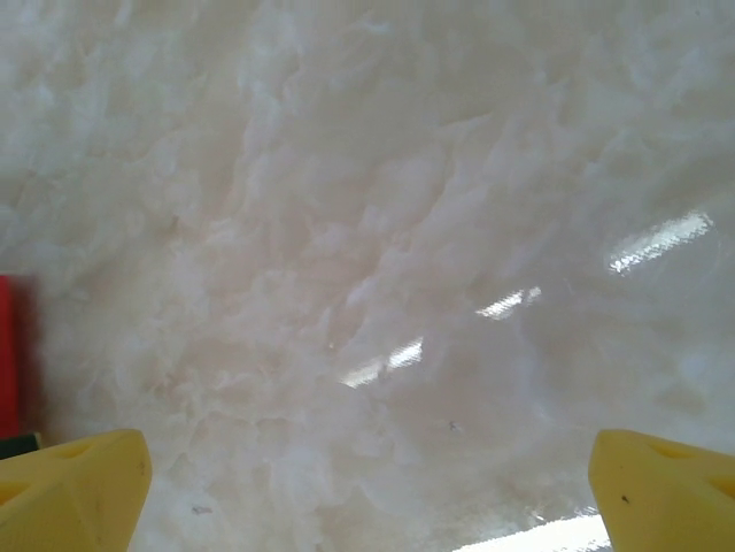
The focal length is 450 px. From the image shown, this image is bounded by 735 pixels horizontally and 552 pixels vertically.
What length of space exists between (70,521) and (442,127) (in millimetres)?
176

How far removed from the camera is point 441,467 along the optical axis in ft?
0.626

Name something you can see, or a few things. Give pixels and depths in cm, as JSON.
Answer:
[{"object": "thin red strip", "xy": [6, 345], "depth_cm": 28.8}]

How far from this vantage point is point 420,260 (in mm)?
194

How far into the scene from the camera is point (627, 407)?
6.48 inches

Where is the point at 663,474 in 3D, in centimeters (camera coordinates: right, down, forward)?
(4.7, 3.1, 7.1)

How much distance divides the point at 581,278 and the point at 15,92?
0.361 m

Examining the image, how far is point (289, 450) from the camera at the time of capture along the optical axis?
0.718 ft

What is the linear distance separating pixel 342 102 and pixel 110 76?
0.156m

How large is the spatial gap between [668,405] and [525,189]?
94 millimetres

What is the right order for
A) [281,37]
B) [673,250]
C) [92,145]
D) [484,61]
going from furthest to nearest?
1. [92,145]
2. [281,37]
3. [484,61]
4. [673,250]

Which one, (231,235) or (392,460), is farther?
(231,235)

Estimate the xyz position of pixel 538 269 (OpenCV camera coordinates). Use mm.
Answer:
(66, -4, 176)

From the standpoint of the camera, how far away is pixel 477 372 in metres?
0.185

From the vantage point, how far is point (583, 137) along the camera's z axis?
17.0 centimetres

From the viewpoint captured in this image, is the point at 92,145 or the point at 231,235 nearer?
the point at 231,235

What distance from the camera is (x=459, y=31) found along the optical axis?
0.613ft

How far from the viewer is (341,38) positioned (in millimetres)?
207
